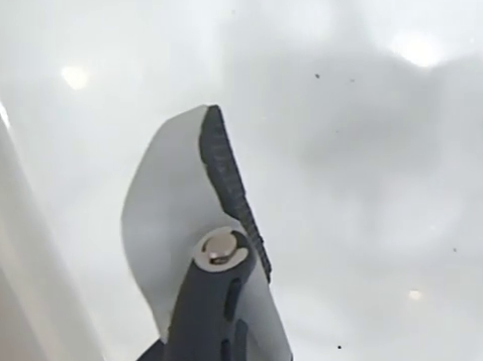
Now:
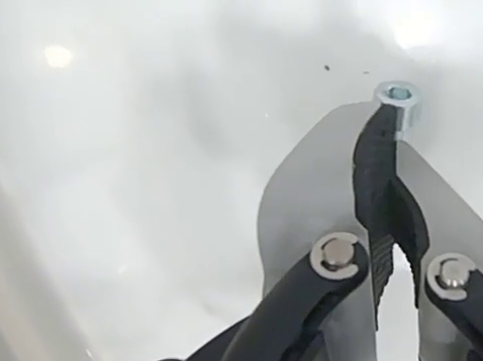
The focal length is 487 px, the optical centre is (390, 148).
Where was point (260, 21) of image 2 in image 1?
[274, 33]
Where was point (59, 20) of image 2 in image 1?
[92, 32]
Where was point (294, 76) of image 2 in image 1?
[304, 82]
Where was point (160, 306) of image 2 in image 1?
hidden
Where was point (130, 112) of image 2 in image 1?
[154, 116]
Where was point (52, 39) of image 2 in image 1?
[85, 49]
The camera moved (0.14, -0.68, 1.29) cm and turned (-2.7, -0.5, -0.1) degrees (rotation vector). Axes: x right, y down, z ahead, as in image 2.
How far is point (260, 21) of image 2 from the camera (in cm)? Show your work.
Match in image 1: (274, 33)
Lens distortion: small
With the camera's turn undone = (274, 33) rotated by (2.7, 0.5, 0.1) degrees = (277, 9)
Disparity in x = 277 - 260 = 17 px
Pixels from centre = 277 - 390 = -113 px
Depth = (focal length * move right - pixels from centre * move ahead) / disparity = (487 * 0.14 - (-113) * 1.29) / 17 = (68.18 - (-145.77)) / 17 = 213.95 / 17 = 12.6 cm
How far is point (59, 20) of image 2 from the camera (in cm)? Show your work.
Match in image 1: (92, 32)
Lens distortion: too large to triangulate
Depth by eye: about 11.8 cm
